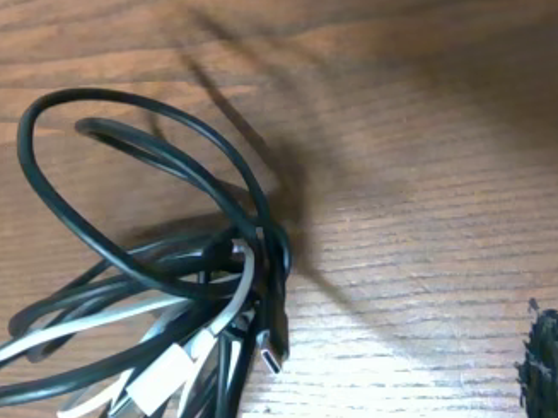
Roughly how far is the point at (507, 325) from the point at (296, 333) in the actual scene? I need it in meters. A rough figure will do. About 0.08 m, straight-line.
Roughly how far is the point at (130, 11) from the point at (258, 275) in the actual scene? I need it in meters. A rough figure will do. About 0.14 m, straight-line.
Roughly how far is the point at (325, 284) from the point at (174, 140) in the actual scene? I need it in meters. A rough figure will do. About 0.09 m, straight-line.
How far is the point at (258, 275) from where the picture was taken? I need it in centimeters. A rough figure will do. Approximately 21 cm.
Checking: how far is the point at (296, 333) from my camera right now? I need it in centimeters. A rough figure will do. 22 cm.
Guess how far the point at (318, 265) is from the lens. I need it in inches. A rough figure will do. Somewhere near 9 in.
